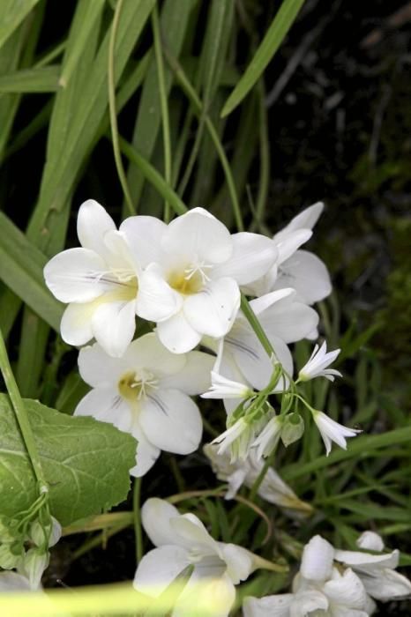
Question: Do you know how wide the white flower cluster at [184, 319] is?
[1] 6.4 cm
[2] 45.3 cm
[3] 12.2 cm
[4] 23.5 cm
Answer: [3]

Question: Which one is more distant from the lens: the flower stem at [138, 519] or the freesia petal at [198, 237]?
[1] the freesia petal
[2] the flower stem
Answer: [2]

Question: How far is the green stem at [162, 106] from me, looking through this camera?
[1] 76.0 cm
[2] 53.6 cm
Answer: [2]

